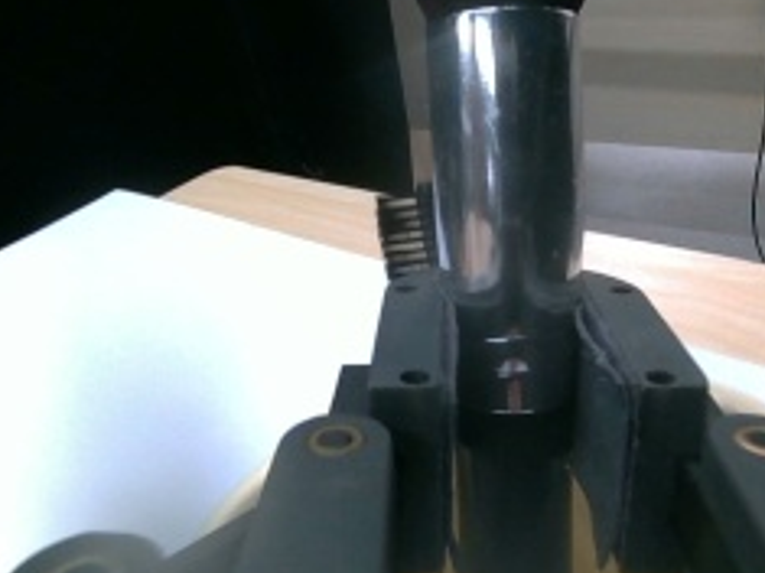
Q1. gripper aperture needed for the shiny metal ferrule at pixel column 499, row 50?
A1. 0.017 m

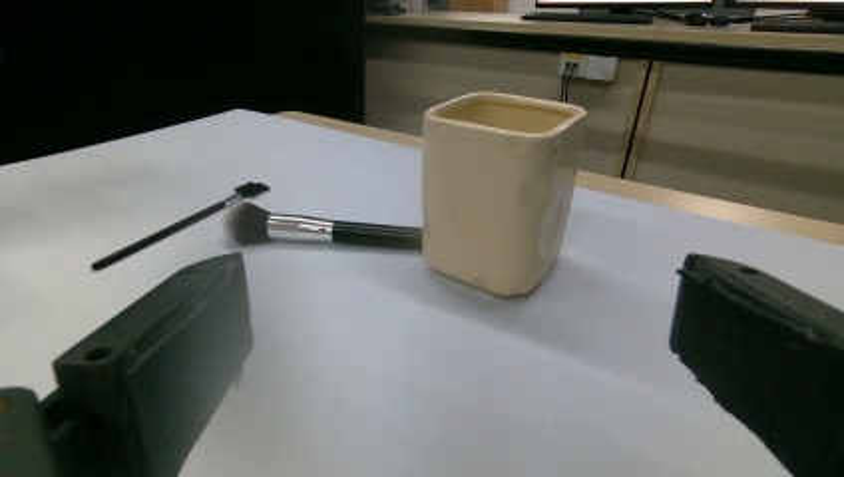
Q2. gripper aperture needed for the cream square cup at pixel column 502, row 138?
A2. 0.097 m

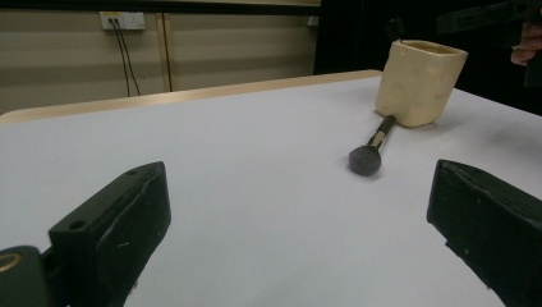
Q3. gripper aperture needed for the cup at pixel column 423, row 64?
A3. 0.097 m

